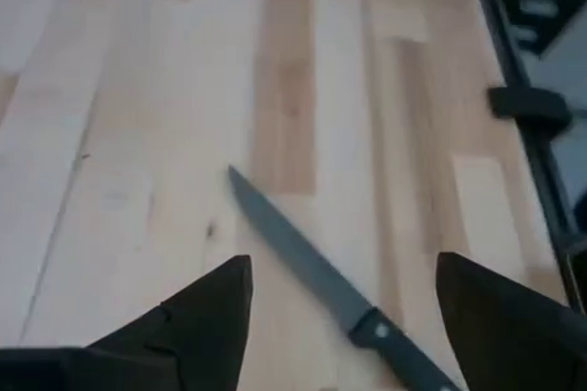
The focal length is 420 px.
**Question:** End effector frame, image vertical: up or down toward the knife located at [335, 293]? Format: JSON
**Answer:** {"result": "down"}

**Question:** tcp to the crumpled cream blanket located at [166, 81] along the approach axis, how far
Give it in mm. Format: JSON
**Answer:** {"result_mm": null}

